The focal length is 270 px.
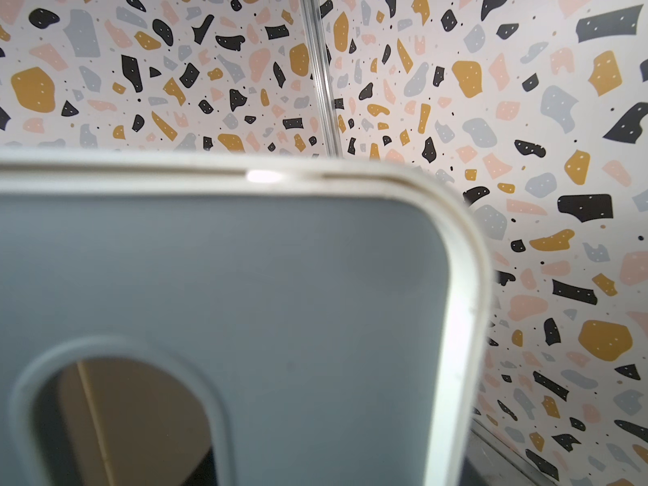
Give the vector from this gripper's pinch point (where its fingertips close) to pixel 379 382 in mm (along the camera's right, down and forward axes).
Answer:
(10, -18, -29)

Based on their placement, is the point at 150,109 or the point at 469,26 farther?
the point at 150,109

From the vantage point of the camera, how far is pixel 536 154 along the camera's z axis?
0.374 metres

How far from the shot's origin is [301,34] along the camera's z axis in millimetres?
646

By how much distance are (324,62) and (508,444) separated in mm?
924

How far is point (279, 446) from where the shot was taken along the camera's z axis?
0.219ft

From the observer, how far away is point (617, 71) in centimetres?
28.7

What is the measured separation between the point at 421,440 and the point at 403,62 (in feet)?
1.888

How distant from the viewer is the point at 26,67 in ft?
1.535

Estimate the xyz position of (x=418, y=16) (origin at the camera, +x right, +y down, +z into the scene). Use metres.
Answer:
(0.160, -0.354, 0.448)

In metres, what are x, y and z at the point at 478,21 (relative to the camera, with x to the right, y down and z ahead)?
(0.223, -0.297, 0.380)

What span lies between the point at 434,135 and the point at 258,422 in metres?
0.535

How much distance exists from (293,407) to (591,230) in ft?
1.525

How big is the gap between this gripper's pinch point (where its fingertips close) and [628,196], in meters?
0.431

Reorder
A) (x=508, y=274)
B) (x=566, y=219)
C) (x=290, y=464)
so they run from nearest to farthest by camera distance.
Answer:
(x=290, y=464), (x=566, y=219), (x=508, y=274)

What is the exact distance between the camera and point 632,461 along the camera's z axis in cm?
39.4

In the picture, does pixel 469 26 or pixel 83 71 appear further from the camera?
pixel 83 71

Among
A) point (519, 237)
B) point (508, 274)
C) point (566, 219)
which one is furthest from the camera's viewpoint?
point (508, 274)

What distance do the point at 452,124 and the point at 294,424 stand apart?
51.2 cm

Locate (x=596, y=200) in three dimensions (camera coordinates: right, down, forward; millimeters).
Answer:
(351, -51, 335)

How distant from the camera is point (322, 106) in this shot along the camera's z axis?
699 mm

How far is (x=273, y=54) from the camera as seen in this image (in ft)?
2.074

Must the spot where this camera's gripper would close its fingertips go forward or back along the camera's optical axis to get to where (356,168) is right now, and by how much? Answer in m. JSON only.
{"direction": "back", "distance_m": 0.037}

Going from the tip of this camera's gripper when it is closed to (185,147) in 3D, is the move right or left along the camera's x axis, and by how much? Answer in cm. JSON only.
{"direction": "left", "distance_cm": 30.2}

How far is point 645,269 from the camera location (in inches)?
12.50

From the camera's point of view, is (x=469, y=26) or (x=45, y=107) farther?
(x=45, y=107)

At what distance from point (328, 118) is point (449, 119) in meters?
0.335
